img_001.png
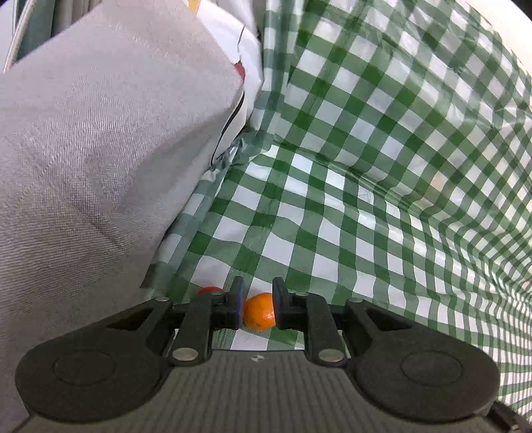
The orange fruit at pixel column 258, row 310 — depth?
20.2 centimeters
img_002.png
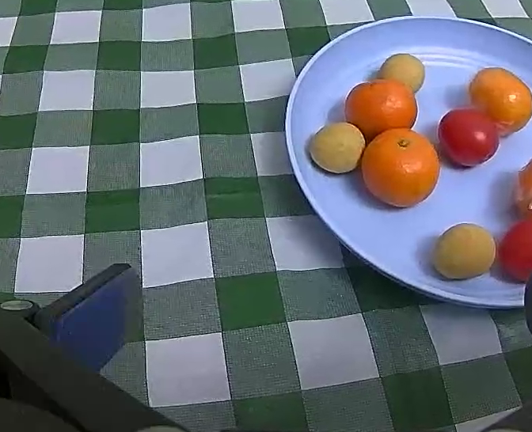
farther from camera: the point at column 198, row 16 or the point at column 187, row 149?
the point at column 198, row 16
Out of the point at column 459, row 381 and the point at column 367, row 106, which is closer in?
the point at column 459, row 381
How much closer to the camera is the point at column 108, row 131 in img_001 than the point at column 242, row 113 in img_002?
22.5 centimeters
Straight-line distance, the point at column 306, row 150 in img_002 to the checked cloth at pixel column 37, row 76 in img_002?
17.5 centimeters
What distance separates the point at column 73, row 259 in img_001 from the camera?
9.3 centimeters
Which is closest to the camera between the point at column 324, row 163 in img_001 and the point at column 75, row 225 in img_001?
the point at column 75, row 225 in img_001
